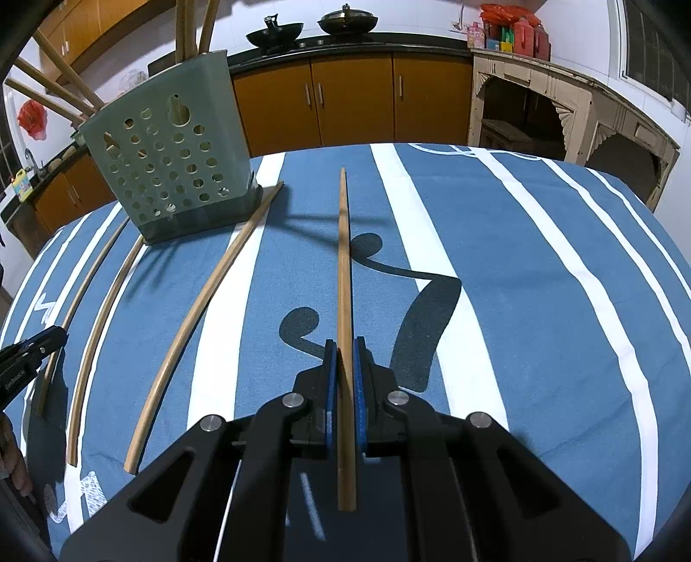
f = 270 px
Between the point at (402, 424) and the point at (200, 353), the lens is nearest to the point at (402, 424).
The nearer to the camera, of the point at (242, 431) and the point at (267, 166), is the point at (242, 431).
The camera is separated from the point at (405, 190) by 227 mm.
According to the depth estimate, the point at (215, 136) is 154 mm from the camera.
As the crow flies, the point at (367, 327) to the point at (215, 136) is 166 mm.
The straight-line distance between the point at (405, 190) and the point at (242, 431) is 221 mm.
